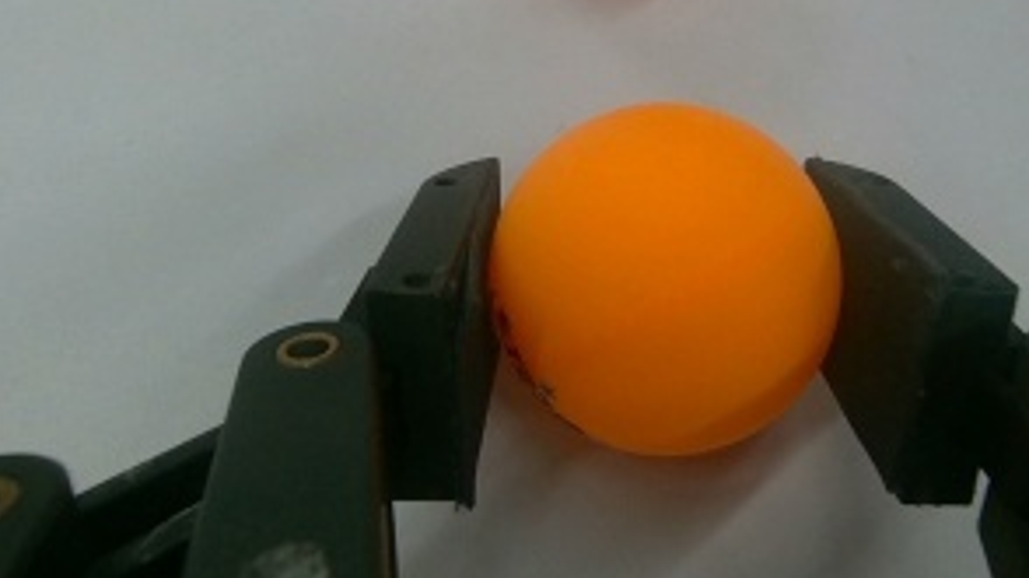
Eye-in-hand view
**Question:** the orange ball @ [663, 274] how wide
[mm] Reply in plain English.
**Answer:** 33 mm, roughly.

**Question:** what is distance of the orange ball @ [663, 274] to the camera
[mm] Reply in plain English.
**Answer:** The orange ball @ [663, 274] sits about 67 mm away.

